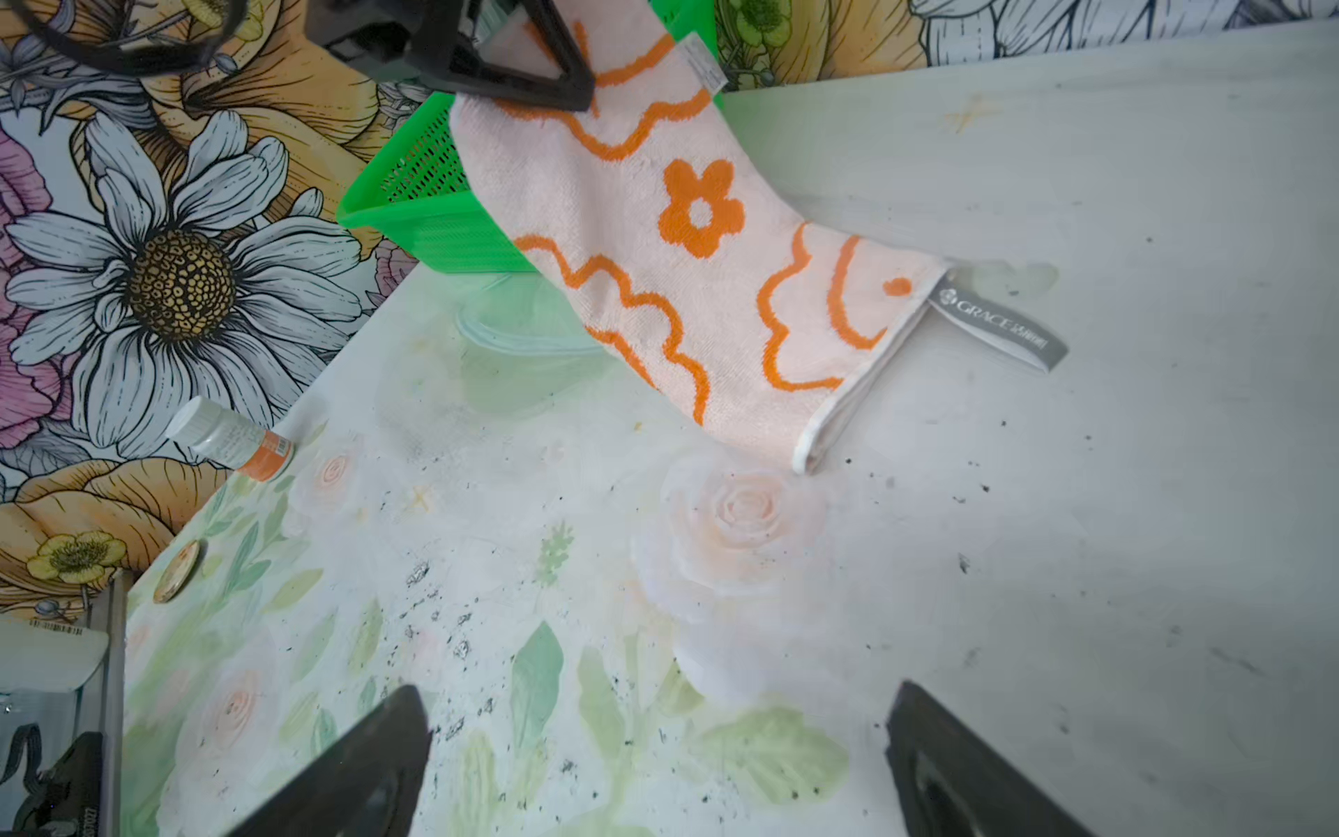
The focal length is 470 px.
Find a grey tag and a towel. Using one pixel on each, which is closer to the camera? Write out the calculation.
Grey tag: pixel (1001, 326), depth ≈ 21.1 cm
Towel: pixel (755, 309), depth ≈ 24.9 cm
Compare the depths: 21.1 < 24.9
Answer: grey tag
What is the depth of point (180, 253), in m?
0.47
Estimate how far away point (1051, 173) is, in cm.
23.8
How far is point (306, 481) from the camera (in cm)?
42.9
